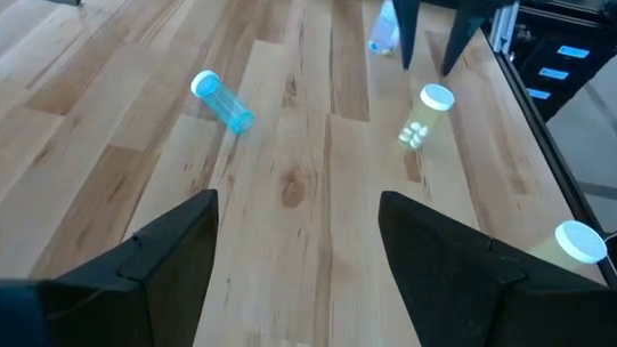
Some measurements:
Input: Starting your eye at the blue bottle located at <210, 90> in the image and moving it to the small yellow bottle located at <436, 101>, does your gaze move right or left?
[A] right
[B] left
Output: [A] right
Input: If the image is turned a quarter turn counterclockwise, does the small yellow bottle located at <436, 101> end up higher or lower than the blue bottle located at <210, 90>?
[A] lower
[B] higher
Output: [B] higher
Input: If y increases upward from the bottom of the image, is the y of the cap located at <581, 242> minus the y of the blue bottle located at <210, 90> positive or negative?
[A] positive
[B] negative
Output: [B] negative
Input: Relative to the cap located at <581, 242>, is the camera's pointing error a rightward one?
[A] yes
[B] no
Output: [B] no
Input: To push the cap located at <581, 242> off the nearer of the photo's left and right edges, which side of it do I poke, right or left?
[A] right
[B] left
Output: [B] left
